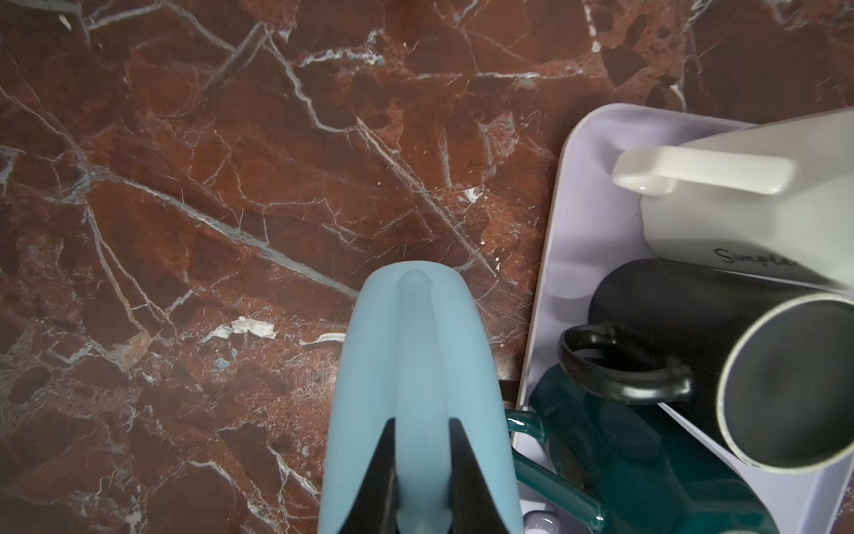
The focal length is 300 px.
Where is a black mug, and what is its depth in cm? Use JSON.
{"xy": [727, 345], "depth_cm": 12.9}
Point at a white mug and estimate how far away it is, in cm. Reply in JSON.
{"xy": [748, 195], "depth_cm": 14.2}
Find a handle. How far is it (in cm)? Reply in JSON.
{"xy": [665, 384], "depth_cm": 14.2}
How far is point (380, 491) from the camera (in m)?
0.063
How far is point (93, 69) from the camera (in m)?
0.195
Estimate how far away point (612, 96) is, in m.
0.204
